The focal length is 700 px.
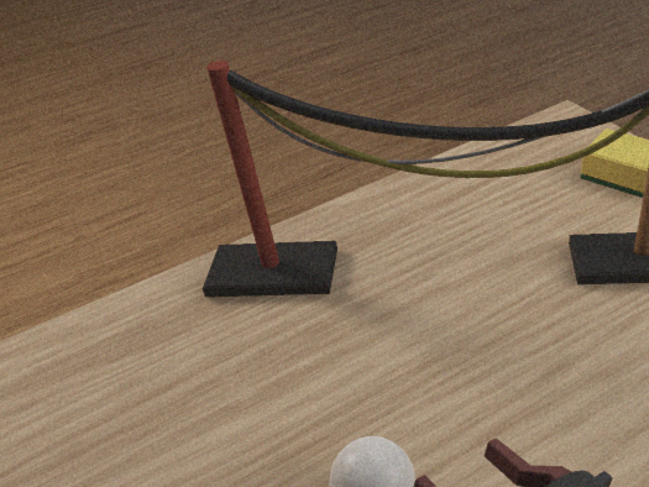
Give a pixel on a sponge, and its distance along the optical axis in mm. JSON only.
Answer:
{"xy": [626, 165], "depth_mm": 712}

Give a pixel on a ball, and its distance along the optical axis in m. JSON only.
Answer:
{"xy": [372, 481], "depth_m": 0.455}

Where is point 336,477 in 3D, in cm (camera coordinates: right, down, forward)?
(0.8, 15.7, 46.8)

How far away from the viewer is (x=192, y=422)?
1.924 ft

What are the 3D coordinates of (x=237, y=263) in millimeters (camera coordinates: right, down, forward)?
(-86, 21, 714)

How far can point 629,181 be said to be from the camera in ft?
2.359

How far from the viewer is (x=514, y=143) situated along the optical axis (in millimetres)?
582

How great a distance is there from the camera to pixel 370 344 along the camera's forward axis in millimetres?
621

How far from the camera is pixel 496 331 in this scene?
1.997 feet

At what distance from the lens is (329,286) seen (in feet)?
2.222

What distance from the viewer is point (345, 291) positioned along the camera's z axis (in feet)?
2.232

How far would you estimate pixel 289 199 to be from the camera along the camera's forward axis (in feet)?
6.933

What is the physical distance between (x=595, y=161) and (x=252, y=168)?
37.0 cm
